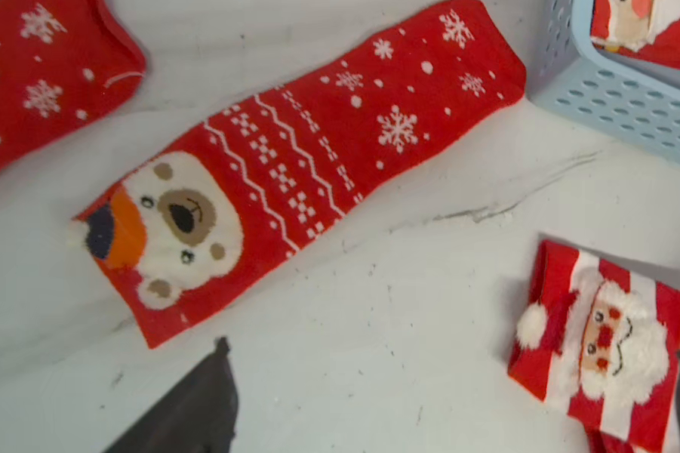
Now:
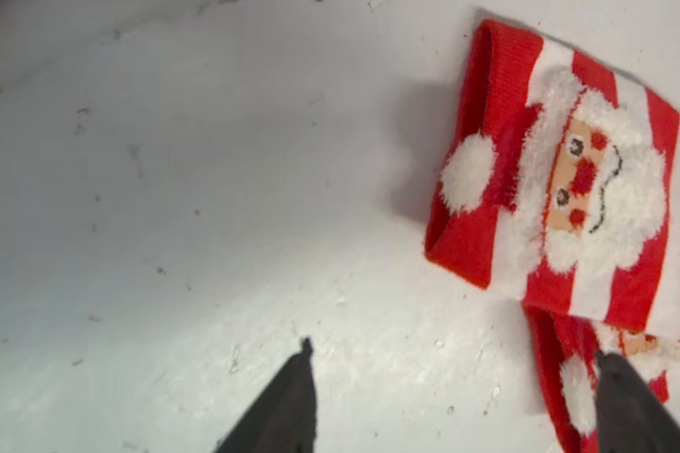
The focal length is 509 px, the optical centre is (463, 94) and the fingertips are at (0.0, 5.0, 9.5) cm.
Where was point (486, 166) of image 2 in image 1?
[542, 323]
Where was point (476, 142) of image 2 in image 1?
[536, 307]
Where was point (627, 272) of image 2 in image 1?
[642, 406]
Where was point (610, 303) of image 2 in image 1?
[631, 427]
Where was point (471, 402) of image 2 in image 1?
out of view
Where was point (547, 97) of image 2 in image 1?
[581, 286]
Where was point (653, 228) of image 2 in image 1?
[659, 376]
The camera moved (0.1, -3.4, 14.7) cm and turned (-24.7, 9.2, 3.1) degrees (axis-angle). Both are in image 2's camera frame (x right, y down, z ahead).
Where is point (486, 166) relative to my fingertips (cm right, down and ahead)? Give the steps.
In image 1: (542, 323)
Lens distortion: small, but non-square pixels can throw off triangulation
Depth ≈ 14.9 cm
Right of the camera = (x - centre x) * depth / focal length = (486 - 463) * 14.9 / 509 = 0.7 cm
Down from the camera = (y - centre y) * depth / focal length = (166 - 94) * 14.9 / 509 = 2.1 cm
From the fingertips = (right, down, depth) - fingertips = (0.7, 2.1, 14.9) - (0.0, 5.0, 9.5) = (0.7, -2.9, 5.4) cm
Would closing now pinch that exact spot? no
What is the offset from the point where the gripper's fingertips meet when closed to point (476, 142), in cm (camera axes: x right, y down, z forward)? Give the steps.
In image 1: (536, 307)
Lens distortion: small, but non-square pixels can throw off triangulation
Depth ≈ 15.0 cm
Right of the camera = (x - centre x) * depth / focal length = (476 - 463) * 15.0 / 509 = 0.4 cm
Down from the camera = (y - centre y) * depth / focal length = (142 - 94) * 15.0 / 509 = 1.4 cm
From the fingertips = (right, down, depth) - fingertips = (0.4, 1.4, 15.0) - (0.0, 5.0, 9.5) = (0.4, -3.6, 5.5) cm
Would closing now pinch that exact spot? no
